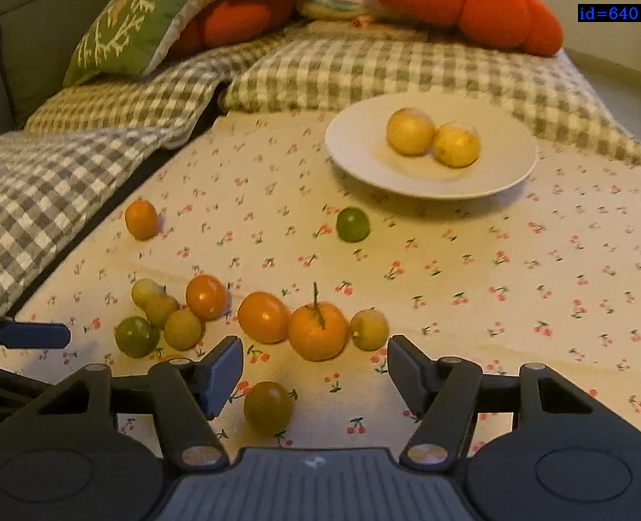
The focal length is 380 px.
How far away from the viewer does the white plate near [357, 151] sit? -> Roughly 37.1 cm from the viewpoint.
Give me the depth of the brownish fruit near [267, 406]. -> It's roughly 20.4 cm from the lens.
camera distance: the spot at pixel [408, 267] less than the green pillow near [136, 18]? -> yep
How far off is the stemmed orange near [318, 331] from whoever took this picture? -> 23.0 cm, roughly.
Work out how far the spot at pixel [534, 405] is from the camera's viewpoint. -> Looks like 6.8 cm.
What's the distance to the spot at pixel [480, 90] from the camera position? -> I'd estimate 42.0 cm.
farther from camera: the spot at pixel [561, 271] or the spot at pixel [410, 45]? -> The spot at pixel [410, 45] is further away.
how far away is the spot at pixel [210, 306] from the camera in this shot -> Roughly 26.8 cm from the viewpoint.
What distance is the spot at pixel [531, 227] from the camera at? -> Estimated at 31.1 cm.
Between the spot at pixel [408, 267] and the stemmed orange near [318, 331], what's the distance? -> ~10.1 cm
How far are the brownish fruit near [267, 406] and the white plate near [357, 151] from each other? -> It comes to 26.2 cm.
